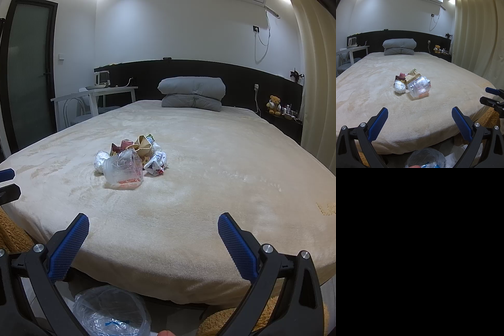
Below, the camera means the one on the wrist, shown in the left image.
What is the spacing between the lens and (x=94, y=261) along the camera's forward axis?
0.236 m

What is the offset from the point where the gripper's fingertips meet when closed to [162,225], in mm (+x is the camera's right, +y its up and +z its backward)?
(3, -58, -133)

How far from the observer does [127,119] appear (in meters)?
0.991

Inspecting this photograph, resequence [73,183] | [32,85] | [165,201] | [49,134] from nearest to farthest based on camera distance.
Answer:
[165,201], [73,183], [32,85], [49,134]

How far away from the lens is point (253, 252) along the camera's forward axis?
2.66 inches

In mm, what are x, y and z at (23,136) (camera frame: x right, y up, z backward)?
(-1369, 324, -1029)

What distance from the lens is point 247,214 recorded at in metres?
0.270

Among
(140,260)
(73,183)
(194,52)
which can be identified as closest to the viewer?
(140,260)

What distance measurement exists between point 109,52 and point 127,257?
2535 millimetres

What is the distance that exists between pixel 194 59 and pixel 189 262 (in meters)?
2.148

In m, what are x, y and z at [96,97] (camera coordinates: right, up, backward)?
(-1.027, 1.055, -2.011)

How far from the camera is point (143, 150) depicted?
0.385 meters

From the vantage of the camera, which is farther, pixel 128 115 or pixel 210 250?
pixel 128 115

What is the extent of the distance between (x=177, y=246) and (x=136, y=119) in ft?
2.813

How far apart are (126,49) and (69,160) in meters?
2.127

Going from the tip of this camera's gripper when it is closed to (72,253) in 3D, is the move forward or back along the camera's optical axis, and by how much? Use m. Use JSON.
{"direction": "back", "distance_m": 0.053}

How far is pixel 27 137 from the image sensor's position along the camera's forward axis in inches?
42.49

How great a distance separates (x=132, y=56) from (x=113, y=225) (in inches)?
89.69

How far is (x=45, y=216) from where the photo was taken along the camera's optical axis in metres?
0.262

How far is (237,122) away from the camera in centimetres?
100.3

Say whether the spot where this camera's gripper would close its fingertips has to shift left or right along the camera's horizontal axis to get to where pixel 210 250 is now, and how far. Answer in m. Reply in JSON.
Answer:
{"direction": "right", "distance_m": 0.083}

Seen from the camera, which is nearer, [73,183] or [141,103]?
[73,183]

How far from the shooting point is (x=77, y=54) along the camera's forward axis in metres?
1.438

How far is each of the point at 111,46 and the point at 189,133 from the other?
2140mm

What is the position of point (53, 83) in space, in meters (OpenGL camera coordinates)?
(-1.235, 0.966, -1.235)

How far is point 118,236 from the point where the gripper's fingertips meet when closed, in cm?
15.8

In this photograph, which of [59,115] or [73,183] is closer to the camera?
[73,183]
